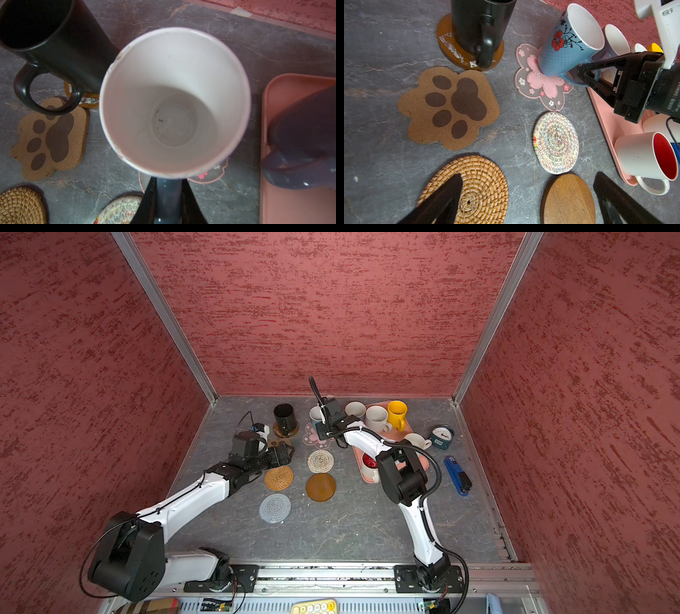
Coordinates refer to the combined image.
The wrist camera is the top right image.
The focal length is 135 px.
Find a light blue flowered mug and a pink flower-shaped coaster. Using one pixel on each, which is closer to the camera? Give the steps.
Light blue flowered mug: at (562, 57), depth ≈ 22.1 cm
Pink flower-shaped coaster: at (543, 88), depth ≈ 28.4 cm
Depths: 22.1 < 28.4
Answer: light blue flowered mug
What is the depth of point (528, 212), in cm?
20.4
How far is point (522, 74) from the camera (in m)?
0.268
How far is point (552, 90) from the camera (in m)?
0.293
